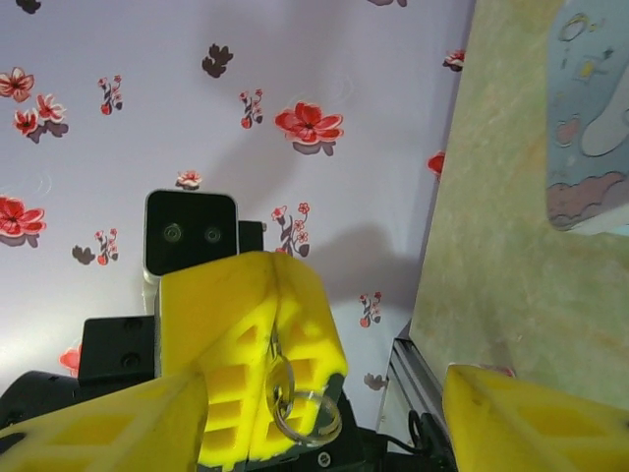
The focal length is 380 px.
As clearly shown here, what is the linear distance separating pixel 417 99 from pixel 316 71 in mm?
180

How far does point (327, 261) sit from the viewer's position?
2.255 ft

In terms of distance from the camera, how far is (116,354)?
143 millimetres

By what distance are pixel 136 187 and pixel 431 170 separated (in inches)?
20.61

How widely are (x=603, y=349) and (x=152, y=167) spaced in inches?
26.33

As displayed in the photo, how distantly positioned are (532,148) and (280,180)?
41.8 cm

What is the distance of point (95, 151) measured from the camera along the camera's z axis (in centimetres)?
66.9

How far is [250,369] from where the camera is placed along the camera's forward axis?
9.4cm

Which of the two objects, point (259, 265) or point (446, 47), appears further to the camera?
point (446, 47)

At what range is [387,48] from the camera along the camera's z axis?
2.138 feet

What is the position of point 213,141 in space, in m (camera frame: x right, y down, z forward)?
(-0.181, -0.167, 0.668)

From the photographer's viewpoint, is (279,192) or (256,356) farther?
(279,192)

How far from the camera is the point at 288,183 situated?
2.213 feet

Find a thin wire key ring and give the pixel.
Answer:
[295, 405]

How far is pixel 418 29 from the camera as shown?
0.649 m

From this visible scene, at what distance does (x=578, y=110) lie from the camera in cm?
17.8

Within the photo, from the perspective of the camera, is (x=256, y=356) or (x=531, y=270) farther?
(x=531, y=270)

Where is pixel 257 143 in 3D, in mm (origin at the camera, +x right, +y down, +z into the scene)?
(-105, -163, 668)
